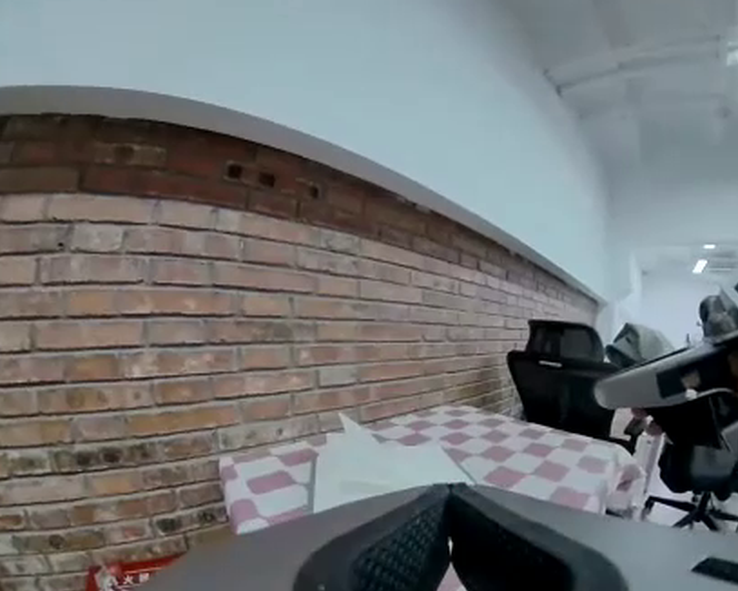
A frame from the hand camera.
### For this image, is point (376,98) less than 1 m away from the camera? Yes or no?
yes

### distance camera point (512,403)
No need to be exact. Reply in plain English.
Approximately 1.20 m.

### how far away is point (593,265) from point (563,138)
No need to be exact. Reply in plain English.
1.05 m or so.

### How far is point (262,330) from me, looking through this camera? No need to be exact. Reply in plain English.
Roughly 0.62 m from the viewpoint.

